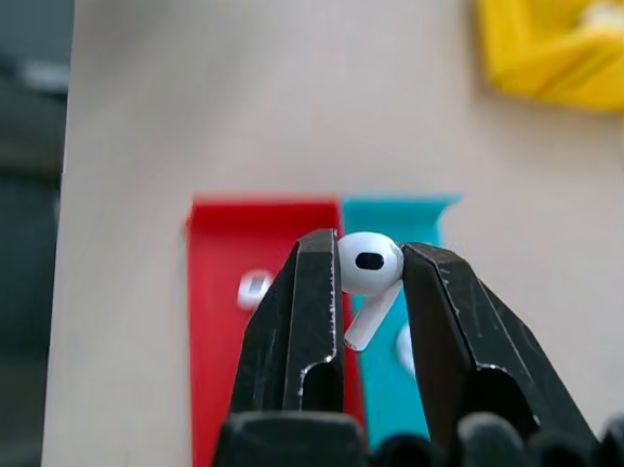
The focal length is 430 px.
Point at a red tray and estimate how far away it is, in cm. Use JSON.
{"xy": [236, 238], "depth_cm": 22.2}
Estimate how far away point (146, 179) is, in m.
0.221
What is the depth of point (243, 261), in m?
0.220
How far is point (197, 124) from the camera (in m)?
0.237
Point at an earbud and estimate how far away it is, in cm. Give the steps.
Location: (371, 259)
Edge pixels: (370, 232), (370, 295)
Size in pixels = 295 - 232 = 63 px
Physical size ≈ 1.5 cm
Depth = focal length · physical size / size in pixels = 430 · 1.5 / 63 = 10.2 cm
